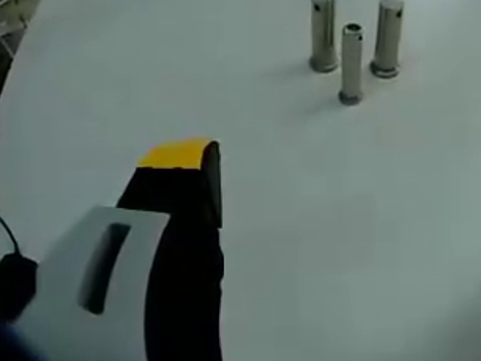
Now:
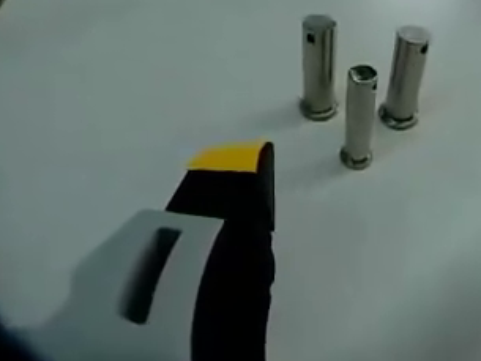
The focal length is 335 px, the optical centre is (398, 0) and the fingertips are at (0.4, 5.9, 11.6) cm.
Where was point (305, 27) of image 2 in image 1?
[312, 1]
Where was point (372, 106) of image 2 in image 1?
[360, 56]
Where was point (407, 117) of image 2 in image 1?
[390, 68]
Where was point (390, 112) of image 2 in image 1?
[377, 65]
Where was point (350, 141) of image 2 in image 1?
[345, 84]
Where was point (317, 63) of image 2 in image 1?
[322, 28]
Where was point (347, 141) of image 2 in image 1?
[343, 84]
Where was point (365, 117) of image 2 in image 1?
[355, 62]
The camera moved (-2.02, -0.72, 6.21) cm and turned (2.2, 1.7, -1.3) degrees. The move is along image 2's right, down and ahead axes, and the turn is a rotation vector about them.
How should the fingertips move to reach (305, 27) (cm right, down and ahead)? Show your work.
Same point in image 1: (312, 1)
Lens distortion: too large to triangulate
Estimated depth ~ 17.2 cm
Right of the camera = (x - centre x) * depth / focal length = (305 - 398) * 17.2 / 335 = -4.8 cm
Down from the camera = (y - centre y) * depth / focal length = (27 - 0) * 17.2 / 335 = 1.4 cm
Offset = (right, down, depth) - fingertips = (-4.8, 1.4, 17.2) - (0.4, 5.9, 11.6) = (-5.2, -4.5, 5.6) cm
Would the fingertips close on that exact spot? no
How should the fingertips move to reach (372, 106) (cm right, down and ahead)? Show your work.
Same point in image 1: (360, 56)
Lens distortion: too large to triangulate
Estimated depth ~ 15.2 cm
Right of the camera ~ -1.2 cm
Down from the camera ~ 5.0 cm
Offset = (right, down, depth) - fingertips = (-1.2, 5.0, 15.2) - (0.4, 5.9, 11.6) = (-1.6, -0.9, 3.6) cm
Would the fingertips close on that exact spot? no
